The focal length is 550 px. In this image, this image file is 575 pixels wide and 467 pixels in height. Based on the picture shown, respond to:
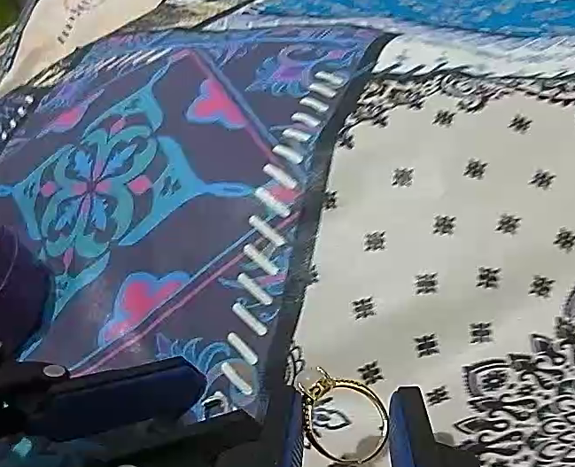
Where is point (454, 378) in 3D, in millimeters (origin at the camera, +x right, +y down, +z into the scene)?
(47, 41, 148)

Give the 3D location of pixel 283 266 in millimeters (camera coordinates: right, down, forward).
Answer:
(-1, 11, 180)

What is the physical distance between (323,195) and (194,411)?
84mm

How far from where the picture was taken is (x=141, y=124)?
0.779 ft

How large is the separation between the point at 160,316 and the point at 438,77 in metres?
0.14

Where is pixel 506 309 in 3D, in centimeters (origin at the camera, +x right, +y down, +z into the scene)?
(6.5, 2.2, 15.2)

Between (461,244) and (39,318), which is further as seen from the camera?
(39,318)

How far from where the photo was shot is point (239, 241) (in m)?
0.19

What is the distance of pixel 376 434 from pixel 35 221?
18.3 centimetres

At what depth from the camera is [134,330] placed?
19.0 cm

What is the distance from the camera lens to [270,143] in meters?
0.20

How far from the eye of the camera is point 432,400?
14.7cm

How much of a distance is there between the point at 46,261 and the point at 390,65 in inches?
6.71

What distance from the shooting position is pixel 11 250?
19.8 centimetres

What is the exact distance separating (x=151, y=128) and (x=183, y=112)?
16mm

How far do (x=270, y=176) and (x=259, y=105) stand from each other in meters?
0.04

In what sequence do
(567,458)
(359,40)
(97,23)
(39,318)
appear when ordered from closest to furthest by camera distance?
(567,458) < (39,318) < (359,40) < (97,23)

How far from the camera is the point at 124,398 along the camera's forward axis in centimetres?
15.7

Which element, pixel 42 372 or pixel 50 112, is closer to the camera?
pixel 42 372

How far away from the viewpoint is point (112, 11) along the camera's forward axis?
0.54 meters

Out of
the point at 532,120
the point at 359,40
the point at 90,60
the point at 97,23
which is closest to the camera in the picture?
the point at 532,120

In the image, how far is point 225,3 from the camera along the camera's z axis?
38.2 cm

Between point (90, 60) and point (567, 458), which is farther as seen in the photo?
point (90, 60)
